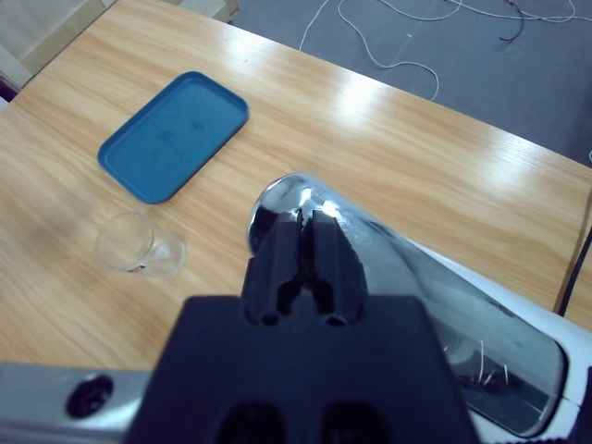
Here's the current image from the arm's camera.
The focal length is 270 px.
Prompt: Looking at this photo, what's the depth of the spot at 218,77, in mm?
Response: 501

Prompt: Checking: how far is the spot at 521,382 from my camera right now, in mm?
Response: 124

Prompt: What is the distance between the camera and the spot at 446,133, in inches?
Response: 16.8

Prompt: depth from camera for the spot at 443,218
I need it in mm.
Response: 384

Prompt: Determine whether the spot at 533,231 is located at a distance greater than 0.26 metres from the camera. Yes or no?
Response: yes

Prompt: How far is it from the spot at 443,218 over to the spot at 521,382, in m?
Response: 0.291

